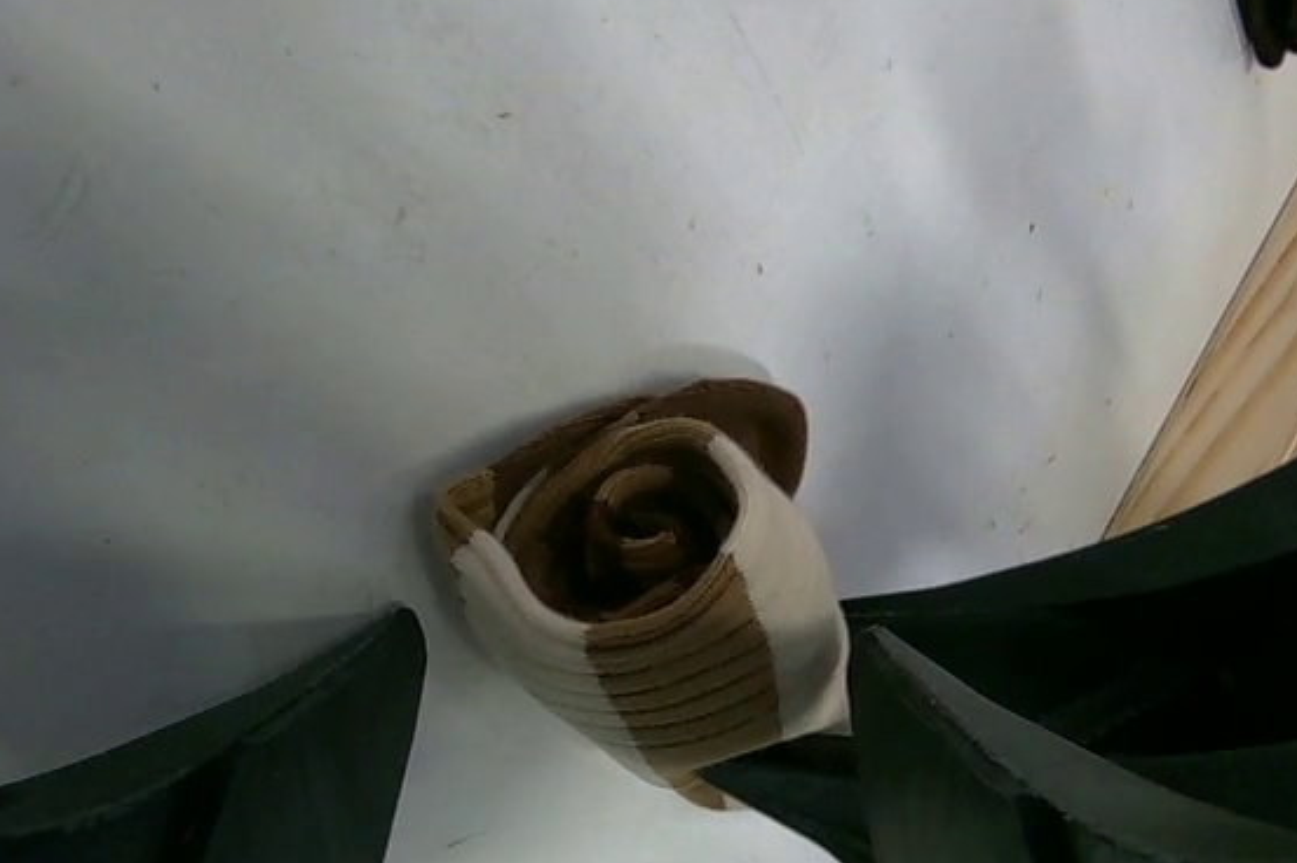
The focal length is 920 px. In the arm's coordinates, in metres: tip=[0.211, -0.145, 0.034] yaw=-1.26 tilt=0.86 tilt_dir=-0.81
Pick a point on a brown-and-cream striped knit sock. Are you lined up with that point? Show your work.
Brown-and-cream striped knit sock: at (639, 561)
Spot straight below the gripper: (593, 614)
Error right in the image ≈ 0.007 m
Error up in the image ≈ 0.010 m
Image right, in the arm's axes = (cos(yaw), sin(yaw)) = (cos(-1.26), sin(-1.26)) = (0.306, -0.952)
Image up, in the arm's axes = (-sin(yaw), cos(yaw)) = (0.952, 0.306)
Move = error right * image right + error up * image up = 0.007 * (0.306, -0.952) + 0.010 * (0.952, 0.306) = (0.012, -0.004) m
New position = tip + move = (0.211, -0.145) + (0.012, -0.004) = (0.223, -0.149) m
Distance to move = sqrt(0.012^2 + (-0.004)^2) = 0.013 m
Lined up (within 0.02 m)? 0.013 < 0.02, so yes
